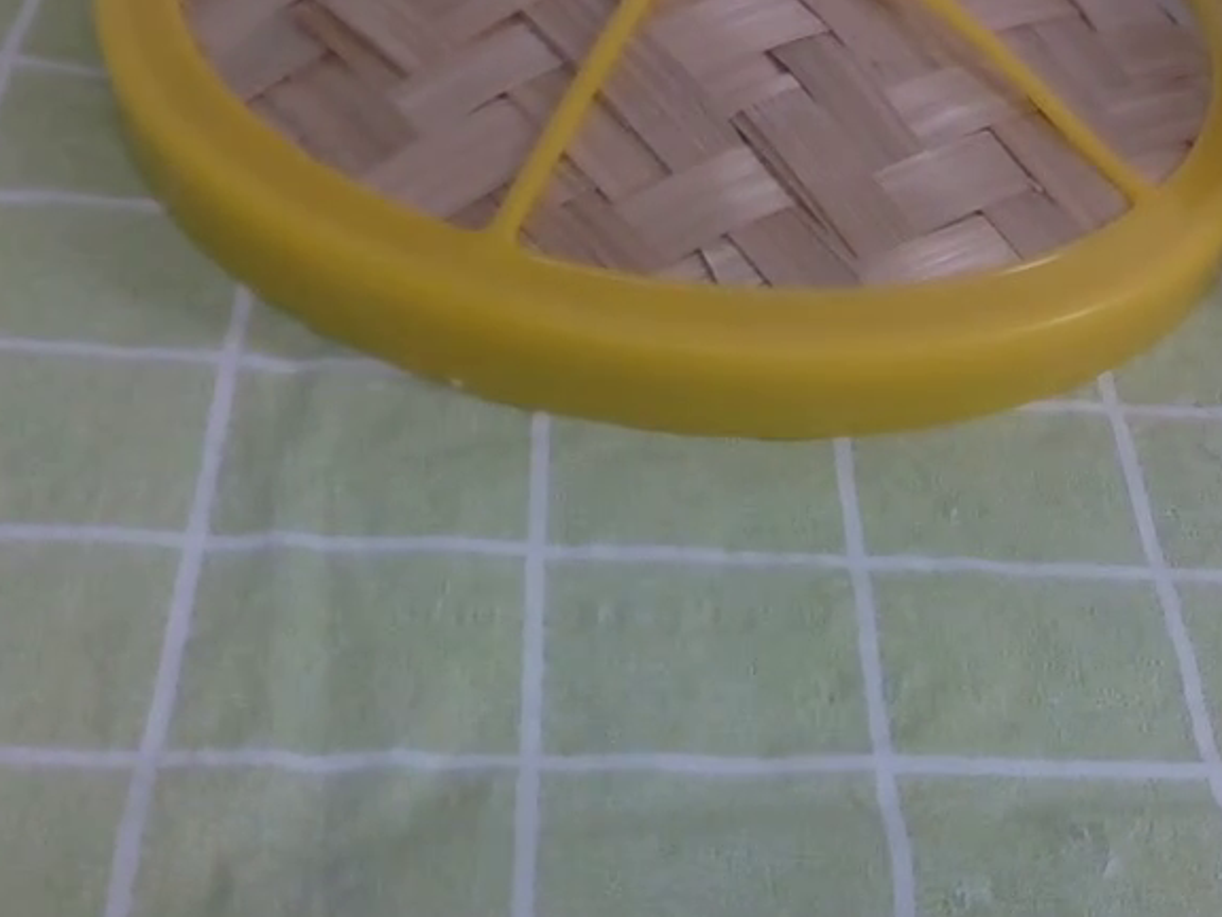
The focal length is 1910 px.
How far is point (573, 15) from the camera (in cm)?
34.1
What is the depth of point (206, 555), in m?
0.270
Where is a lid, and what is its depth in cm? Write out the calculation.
Position in the image: (811, 151)
Edges: (208, 56), (1208, 56)
Size in pixels = 1208 - 208 = 1000 px
Actual size ~ 18.6 cm
Distance = focal length * actual size / size in pixels = 1910 * 18.6 / 1000 = 35.5 cm
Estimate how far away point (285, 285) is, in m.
0.303
